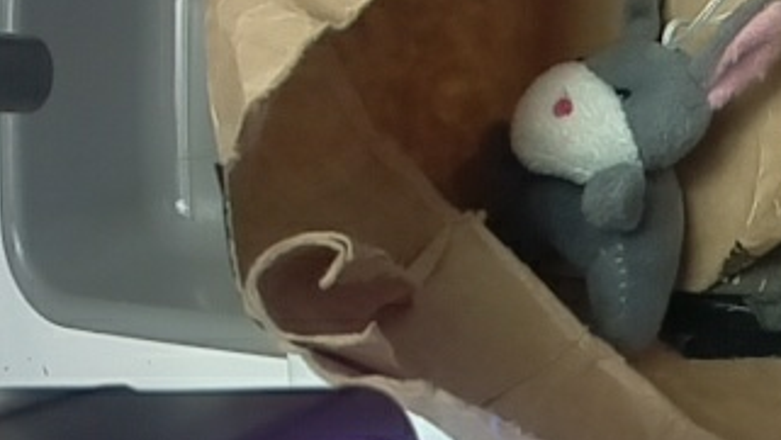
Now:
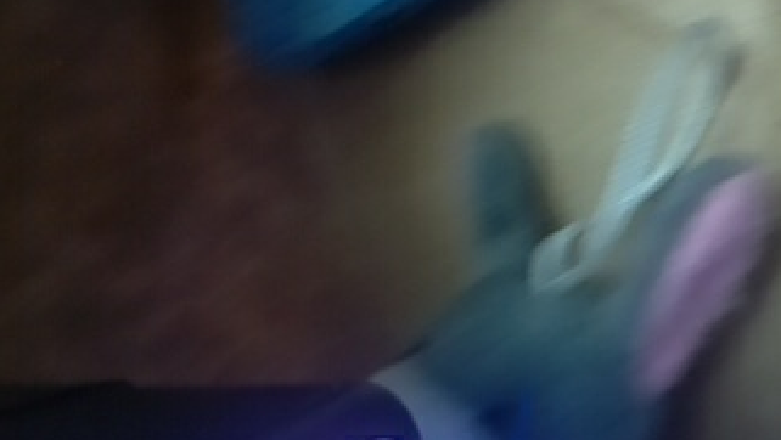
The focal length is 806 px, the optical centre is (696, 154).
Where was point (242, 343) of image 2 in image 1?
[461, 53]
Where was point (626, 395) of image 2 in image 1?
[693, 99]
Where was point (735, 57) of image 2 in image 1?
out of view
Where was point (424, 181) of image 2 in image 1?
out of view
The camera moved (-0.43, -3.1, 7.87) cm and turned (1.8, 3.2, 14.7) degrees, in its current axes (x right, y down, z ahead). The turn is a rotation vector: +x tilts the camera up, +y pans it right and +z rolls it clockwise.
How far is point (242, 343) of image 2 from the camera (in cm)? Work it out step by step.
In image 1: (461, 53)
Lens distortion: too large to triangulate
Depth ≈ 12.0 cm
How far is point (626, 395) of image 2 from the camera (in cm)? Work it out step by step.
In image 1: (693, 99)
Lens distortion: small
Corrected for the turn = (693, 99) rotated by (-1.8, -3.2, -14.7) degrees = (638, 132)
Parallax in y = 132 - 395 = -263 px
Pixels from centre = 132 - 154 = -22 px
Depth = (focal length * move down - pixels from centre * move ahead) / parallax = (806 * (-3.1) - (-22) * 7.87) / (-263) = (-2498.6 - (-173.14)) / (-263) = -2325.46 / (-263) = 8.8 cm
